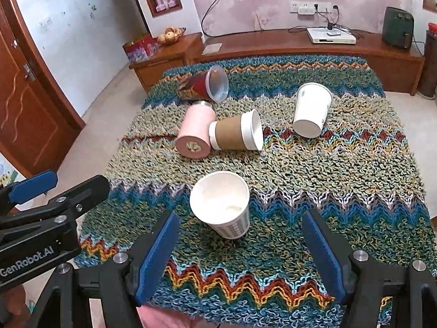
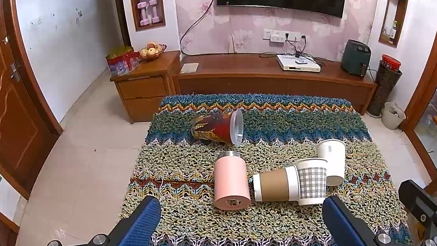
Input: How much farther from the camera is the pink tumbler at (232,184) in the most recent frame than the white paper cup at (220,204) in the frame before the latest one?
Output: 0.075 m
